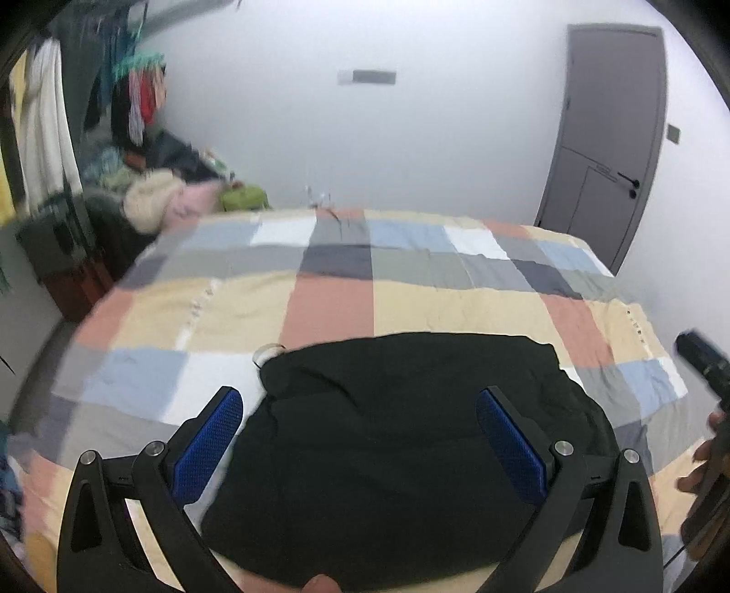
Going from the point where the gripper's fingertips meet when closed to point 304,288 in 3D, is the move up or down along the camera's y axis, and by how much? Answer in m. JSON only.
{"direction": "up", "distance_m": 0.073}

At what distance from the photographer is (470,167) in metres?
1.637

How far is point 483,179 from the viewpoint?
5.545 feet

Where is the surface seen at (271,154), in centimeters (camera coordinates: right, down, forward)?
(-56.4, -96.8, 156.4)

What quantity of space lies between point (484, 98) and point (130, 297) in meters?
2.051

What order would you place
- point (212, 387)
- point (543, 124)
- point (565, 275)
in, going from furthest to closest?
point (543, 124) → point (565, 275) → point (212, 387)

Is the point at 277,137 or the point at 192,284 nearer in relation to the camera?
the point at 192,284

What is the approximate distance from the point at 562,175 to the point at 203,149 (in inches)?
99.56

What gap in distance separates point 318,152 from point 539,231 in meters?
1.355

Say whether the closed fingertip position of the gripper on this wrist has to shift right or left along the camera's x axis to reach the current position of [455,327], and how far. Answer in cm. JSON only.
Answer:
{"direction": "right", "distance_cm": 19.8}

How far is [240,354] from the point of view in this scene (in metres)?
0.487

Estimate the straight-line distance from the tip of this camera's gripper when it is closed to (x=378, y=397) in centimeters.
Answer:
20.7

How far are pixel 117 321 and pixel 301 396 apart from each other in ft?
1.902

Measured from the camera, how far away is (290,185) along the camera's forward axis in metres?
1.717

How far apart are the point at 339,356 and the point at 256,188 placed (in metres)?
1.671

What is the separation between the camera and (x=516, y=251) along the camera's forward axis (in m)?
0.768

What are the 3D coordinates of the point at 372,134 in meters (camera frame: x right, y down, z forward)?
(0.080, -1.054, 1.507)

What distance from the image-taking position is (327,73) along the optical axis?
48.20 inches

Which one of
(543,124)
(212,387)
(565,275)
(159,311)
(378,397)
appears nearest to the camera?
(378,397)

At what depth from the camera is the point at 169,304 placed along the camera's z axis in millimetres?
571

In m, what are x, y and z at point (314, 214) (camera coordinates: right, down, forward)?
(-0.153, -0.314, 0.926)

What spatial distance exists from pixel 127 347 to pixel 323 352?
19.27 inches

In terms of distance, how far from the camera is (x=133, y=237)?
1.315m

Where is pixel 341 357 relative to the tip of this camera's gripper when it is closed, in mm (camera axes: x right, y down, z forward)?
(-21, 31, 222)

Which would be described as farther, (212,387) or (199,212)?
(199,212)

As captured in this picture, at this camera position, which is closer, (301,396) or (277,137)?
(301,396)

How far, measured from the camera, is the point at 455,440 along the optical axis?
271mm
